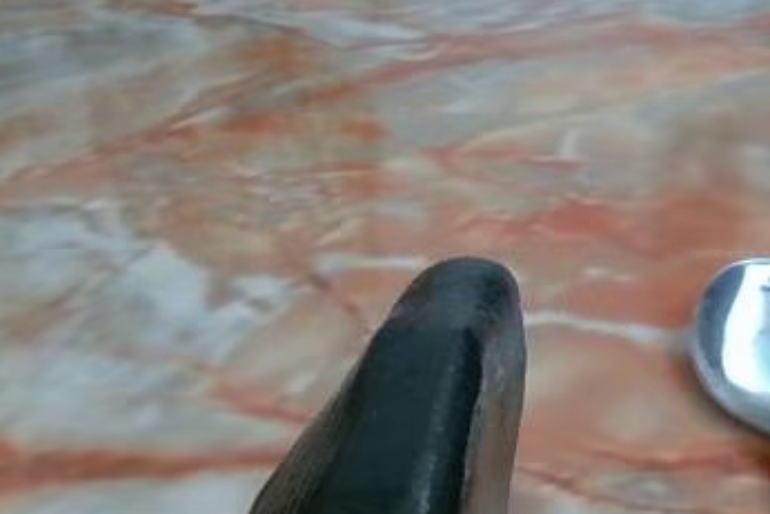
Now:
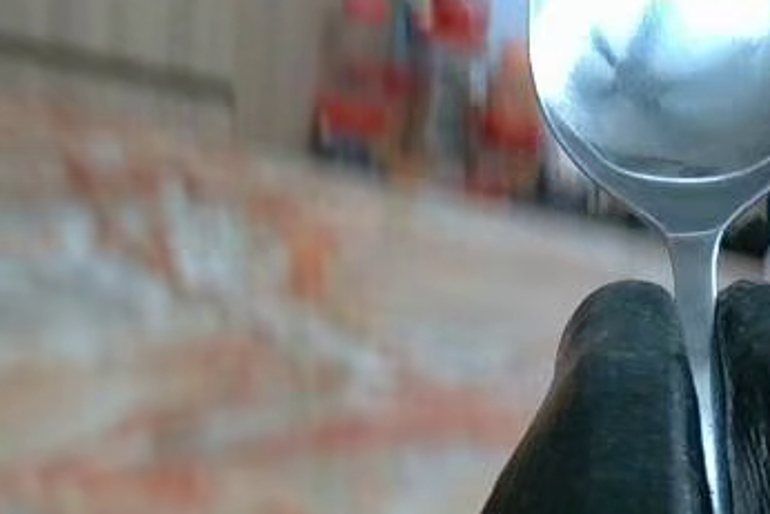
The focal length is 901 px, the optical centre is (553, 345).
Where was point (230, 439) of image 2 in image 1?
[293, 95]
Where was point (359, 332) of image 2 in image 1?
[376, 16]
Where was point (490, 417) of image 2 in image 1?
[521, 47]
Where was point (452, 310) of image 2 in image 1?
out of view
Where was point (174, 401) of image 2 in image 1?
[235, 84]
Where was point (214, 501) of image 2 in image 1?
[298, 128]
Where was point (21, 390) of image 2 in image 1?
[102, 102]
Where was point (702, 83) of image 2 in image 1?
out of view
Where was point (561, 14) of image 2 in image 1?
out of view
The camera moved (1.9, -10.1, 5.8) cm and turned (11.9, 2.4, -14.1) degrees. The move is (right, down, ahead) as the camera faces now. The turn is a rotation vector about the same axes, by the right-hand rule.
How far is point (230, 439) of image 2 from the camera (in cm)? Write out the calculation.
Same point in image 1: (293, 95)
Lens distortion: small
With the camera's turn undone = (293, 95) rotated by (-11.9, -2.4, 14.1) degrees = (308, 227)
Disparity in y = 227 − 439 = -212 px
Pixels from centre = 227 − 345 = -118 px
Depth = (focal length × move down − pixels from centre × move ahead) / disparity = (901 × (-10.1) − (-118) × 5.8) / (-212) = (-9100.1 − (-684.4)) / (-212) = -8415.7 / (-212) = 39.7 cm
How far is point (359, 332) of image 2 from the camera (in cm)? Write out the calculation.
Same point in image 1: (376, 16)
Lens distortion: small
With the camera's turn undone = (376, 16) rotated by (-11.9, -2.4, 14.1) degrees = (407, 177)
Disparity in y = 177 − 332 = -155 px
Pixels from centre = 177 − 345 = -168 px
Depth = (focal length × move down − pixels from centre × move ahead) / disparity = (901 × (-10.1) − (-168) × 5.8) / (-155) = (-9100.1 − (-974.4)) / (-155) = -8125.7 / (-155) = 52.4 cm
